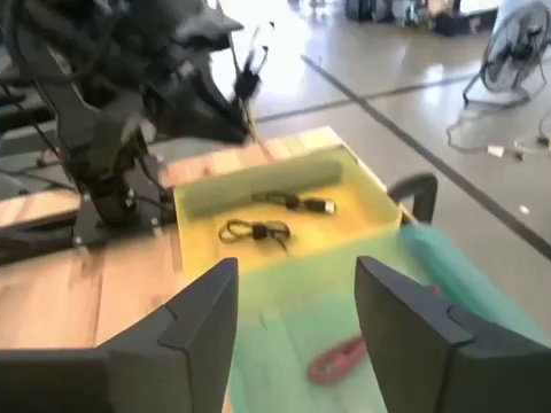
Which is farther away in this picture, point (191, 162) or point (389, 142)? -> Point (389, 142)
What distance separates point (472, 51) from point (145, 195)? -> Approximately 3766 mm
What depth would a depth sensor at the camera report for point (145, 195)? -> Approximately 559 mm
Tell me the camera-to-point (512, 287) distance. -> Approximately 1431 mm
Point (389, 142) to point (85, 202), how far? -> Approximately 2078 mm
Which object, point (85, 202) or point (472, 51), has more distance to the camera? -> Point (472, 51)
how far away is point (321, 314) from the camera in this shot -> Approximately 408 mm
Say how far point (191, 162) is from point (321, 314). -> Approximately 405 mm
